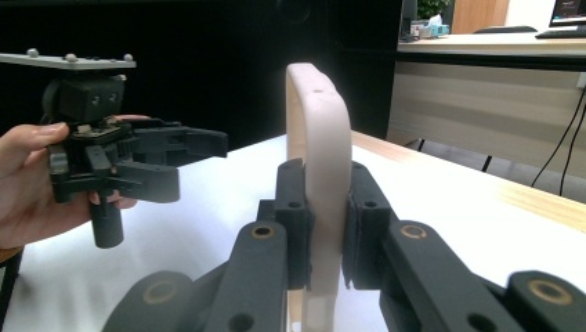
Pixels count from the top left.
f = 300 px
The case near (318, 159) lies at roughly 0.079 metres from the camera.
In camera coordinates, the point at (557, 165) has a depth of 1.183 metres.
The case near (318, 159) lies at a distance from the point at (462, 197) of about 0.368 metres.
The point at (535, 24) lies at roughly 3.225 metres from the camera.
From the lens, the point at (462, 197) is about 0.379 metres away.
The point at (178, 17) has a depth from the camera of 1.173 metres.
